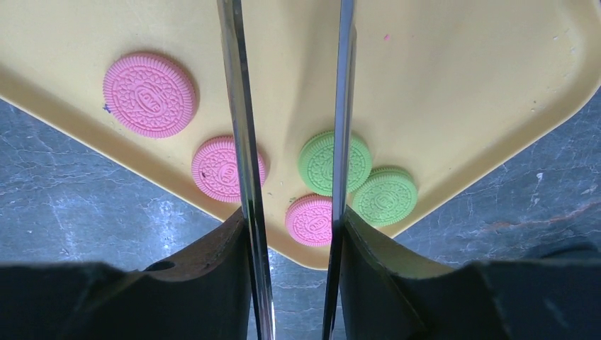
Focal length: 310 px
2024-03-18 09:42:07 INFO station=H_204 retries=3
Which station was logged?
Station H_204
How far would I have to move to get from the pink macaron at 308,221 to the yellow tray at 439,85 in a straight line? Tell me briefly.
11.7 cm or so.
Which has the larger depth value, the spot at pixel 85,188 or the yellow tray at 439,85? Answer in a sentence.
The spot at pixel 85,188, it's more distant.
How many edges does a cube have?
Twelve edges
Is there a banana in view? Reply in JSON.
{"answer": "no"}
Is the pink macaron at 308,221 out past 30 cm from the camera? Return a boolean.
false
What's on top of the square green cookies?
The green cookies are round, not square, and have an embossed pattern on top.
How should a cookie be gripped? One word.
Gently
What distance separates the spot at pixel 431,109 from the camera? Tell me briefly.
About 17.6 cm from the camera.
